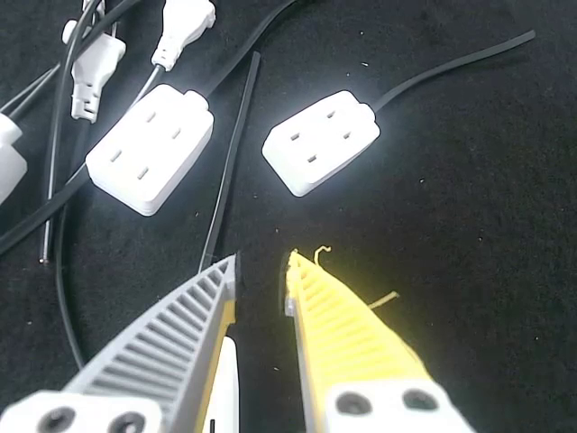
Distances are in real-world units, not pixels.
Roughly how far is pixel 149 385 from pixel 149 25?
0.173 meters

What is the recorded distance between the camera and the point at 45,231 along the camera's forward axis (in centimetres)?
15.7

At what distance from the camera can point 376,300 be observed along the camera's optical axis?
180 mm

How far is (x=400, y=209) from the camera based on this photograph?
0.198m

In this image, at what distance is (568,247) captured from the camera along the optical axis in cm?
21.2

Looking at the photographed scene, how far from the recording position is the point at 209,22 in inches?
7.92

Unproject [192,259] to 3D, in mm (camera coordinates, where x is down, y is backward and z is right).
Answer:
(19, -168, -35)

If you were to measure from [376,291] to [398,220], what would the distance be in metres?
0.037

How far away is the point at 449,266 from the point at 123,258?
0.145 m

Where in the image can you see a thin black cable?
[231,161]

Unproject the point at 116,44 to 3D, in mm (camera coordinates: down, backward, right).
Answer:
(-73, -179, -70)

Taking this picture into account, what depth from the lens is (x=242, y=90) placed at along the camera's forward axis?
200 mm

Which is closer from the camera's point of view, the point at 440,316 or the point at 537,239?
the point at 440,316

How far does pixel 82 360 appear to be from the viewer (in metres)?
0.147

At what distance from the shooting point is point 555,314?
0.197 metres

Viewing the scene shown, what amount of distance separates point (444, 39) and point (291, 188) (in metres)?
0.145

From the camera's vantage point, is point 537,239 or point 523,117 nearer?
point 537,239

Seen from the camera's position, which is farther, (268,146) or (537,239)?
(537,239)
